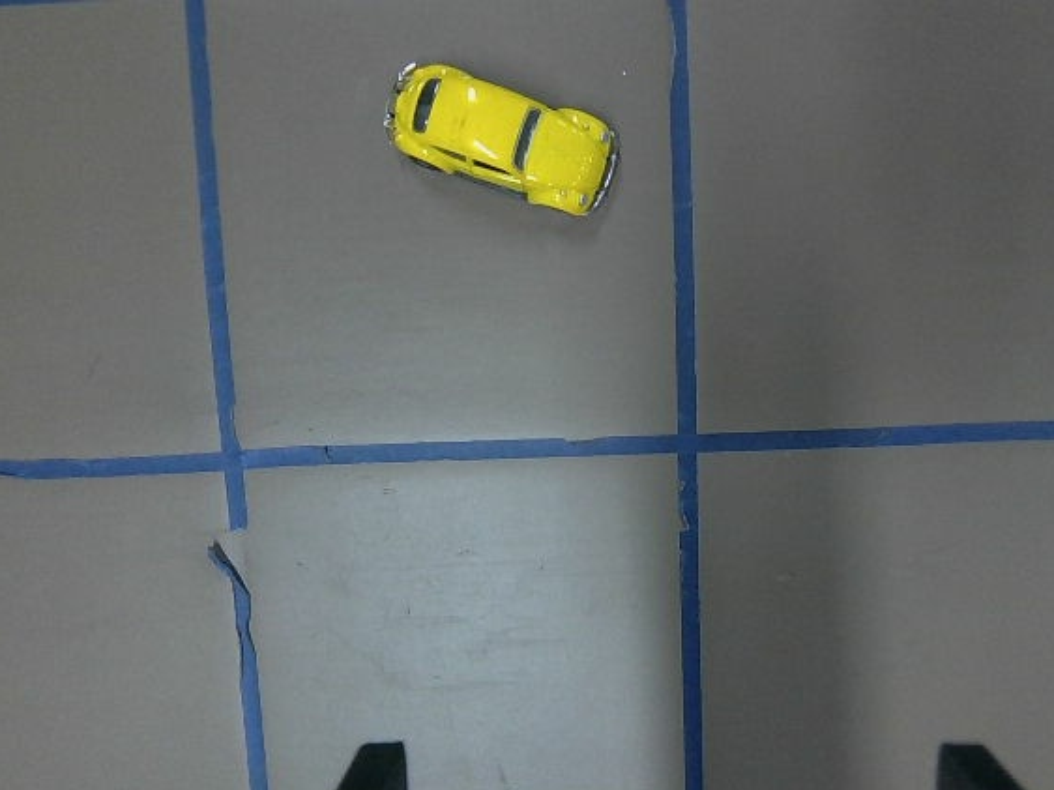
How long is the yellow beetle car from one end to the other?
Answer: It's about 11.4 centimetres long.
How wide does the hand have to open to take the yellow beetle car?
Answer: The yellow beetle car: about 4.5 centimetres.
